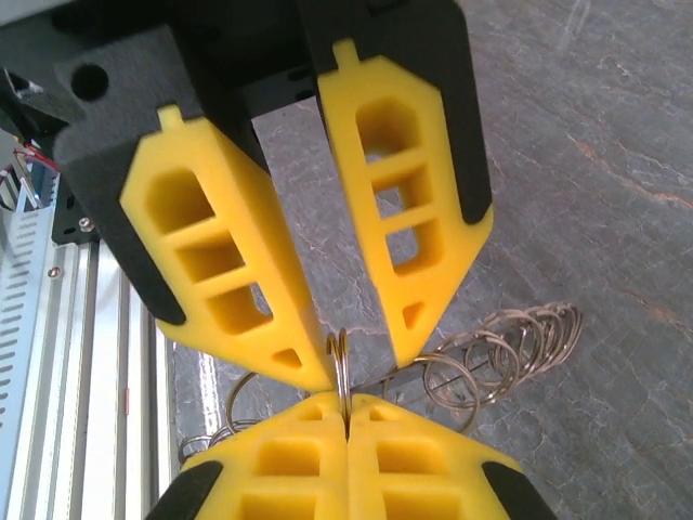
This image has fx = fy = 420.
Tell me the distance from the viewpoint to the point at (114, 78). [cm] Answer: Its depth is about 7.0 centimetres.
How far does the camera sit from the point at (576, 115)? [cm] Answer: I'd estimate 41.3 centimetres.
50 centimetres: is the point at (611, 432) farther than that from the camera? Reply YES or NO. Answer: NO
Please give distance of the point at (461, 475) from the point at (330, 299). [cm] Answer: Around 27.7 centimetres, point to point.
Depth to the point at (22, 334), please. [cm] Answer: That's 34.3 centimetres.
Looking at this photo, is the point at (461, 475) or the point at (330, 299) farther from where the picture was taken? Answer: The point at (330, 299) sits farther back.
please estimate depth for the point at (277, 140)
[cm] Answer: It's roughly 43.1 centimetres from the lens.
